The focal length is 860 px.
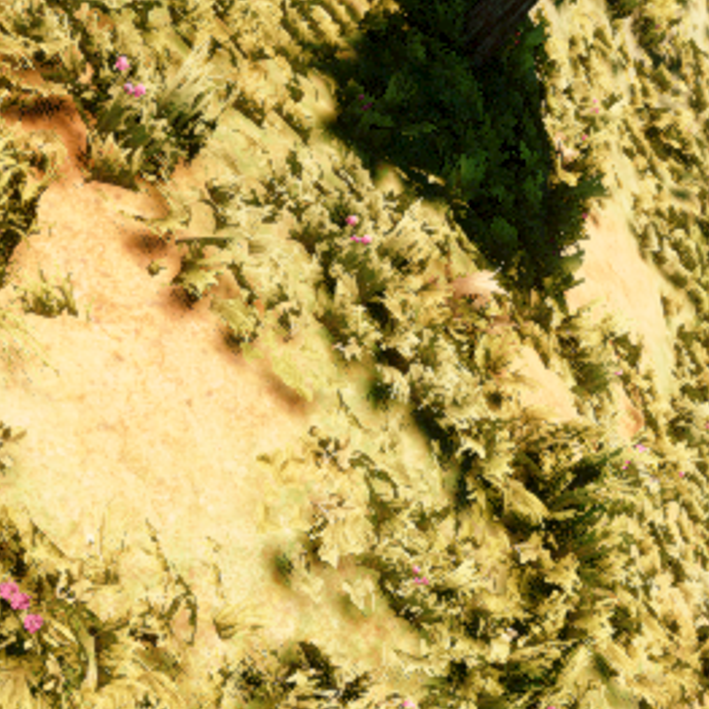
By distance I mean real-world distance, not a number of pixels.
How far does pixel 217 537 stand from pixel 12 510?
2.59ft

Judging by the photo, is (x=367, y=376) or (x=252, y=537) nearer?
(x=252, y=537)

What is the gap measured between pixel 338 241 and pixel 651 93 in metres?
7.47

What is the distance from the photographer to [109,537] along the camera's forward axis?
274cm

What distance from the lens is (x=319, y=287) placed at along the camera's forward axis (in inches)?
159

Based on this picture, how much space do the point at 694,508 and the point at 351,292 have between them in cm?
508

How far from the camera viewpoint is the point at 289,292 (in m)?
3.90

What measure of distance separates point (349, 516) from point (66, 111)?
1.98m

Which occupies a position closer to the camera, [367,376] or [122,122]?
[122,122]

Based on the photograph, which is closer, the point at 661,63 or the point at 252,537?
the point at 252,537

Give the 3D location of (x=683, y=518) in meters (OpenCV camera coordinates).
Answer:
(2.77, 1.47, 7.71)

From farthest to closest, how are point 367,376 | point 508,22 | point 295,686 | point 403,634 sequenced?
point 508,22 → point 367,376 → point 403,634 → point 295,686

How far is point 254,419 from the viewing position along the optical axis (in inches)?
135

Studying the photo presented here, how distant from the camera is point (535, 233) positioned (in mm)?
6232

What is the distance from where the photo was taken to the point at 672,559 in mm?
5243

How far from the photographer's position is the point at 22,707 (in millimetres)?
2237

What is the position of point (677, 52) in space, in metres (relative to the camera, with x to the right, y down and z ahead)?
(3.47, -3.17, 11.03)

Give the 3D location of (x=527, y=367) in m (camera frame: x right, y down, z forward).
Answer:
(0.93, 0.12, 5.06)

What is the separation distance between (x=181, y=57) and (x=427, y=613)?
8.96ft

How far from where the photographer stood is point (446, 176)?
16.4 ft

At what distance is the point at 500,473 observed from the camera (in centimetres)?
393

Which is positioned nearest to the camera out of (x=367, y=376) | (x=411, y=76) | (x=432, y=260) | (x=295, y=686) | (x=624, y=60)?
(x=295, y=686)

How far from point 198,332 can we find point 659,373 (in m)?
6.09
